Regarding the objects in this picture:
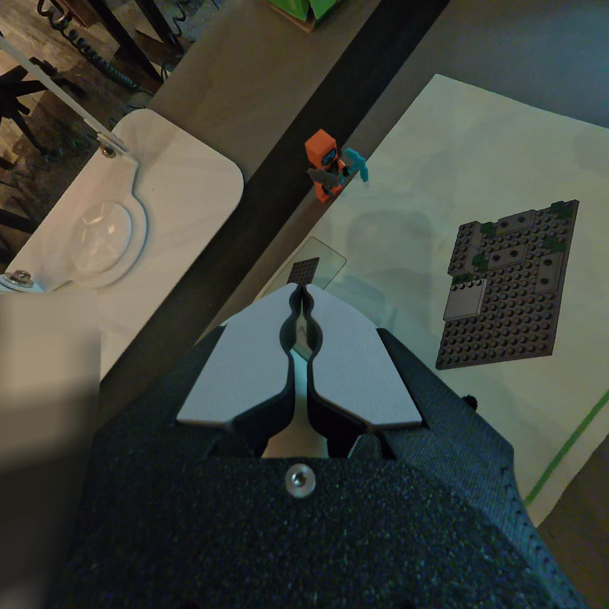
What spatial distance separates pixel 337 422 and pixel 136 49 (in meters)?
1.888

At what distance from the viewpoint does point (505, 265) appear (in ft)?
0.450

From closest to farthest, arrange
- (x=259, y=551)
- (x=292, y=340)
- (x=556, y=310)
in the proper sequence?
(x=259, y=551)
(x=292, y=340)
(x=556, y=310)

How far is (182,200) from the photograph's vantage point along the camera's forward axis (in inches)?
8.04

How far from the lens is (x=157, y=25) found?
1.233 m

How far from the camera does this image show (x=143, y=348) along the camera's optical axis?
7.58 inches

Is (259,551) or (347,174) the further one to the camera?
(347,174)

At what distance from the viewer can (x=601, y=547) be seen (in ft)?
0.362

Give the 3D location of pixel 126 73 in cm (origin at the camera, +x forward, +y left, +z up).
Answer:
(138.1, 96.1, 124.9)

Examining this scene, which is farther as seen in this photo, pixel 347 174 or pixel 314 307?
pixel 347 174

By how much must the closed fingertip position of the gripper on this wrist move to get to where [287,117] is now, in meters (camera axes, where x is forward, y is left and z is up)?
(0.052, 0.012, 0.134)

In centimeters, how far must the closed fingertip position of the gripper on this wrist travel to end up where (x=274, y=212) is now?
7.3

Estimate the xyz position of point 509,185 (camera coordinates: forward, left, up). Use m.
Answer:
(0.144, -0.116, 0.067)

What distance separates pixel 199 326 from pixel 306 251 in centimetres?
9.3

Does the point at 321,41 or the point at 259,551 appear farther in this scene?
the point at 321,41

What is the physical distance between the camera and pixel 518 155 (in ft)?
0.479

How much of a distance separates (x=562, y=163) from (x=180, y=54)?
1833 mm

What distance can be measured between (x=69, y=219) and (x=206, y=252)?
14.9 cm

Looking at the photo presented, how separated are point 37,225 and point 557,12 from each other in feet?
6.572

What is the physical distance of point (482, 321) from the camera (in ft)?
0.443

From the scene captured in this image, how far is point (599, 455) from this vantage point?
4.57 inches

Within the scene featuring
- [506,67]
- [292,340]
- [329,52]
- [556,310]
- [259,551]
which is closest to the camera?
[259,551]

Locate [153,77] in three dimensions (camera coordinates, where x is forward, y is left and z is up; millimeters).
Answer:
(1294, 767, 1151)

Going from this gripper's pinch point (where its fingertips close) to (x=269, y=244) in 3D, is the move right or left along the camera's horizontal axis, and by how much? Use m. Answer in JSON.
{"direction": "left", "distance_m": 0.024}

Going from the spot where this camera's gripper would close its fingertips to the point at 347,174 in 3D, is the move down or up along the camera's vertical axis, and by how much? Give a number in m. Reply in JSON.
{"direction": "up", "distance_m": 0.070}

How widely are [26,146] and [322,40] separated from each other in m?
2.236

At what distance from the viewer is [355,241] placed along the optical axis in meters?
0.161
